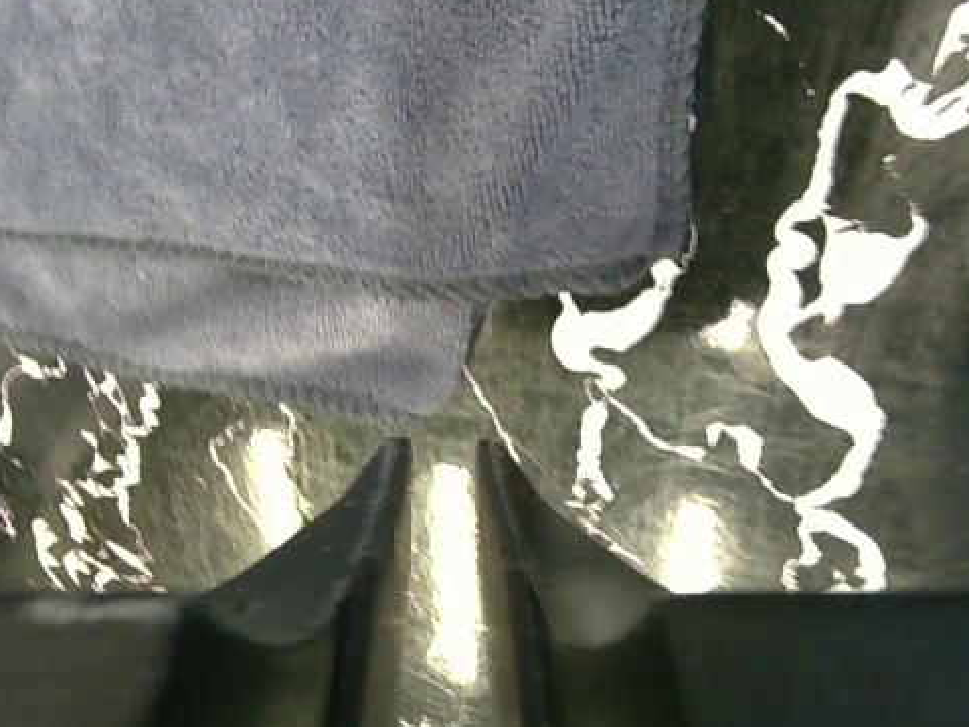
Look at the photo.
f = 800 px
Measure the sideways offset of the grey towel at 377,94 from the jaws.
Left by 1.2 centimeters
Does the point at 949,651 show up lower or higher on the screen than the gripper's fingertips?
Lower
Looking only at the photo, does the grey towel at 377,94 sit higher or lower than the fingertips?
Higher
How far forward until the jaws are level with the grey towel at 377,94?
5.3 centimeters
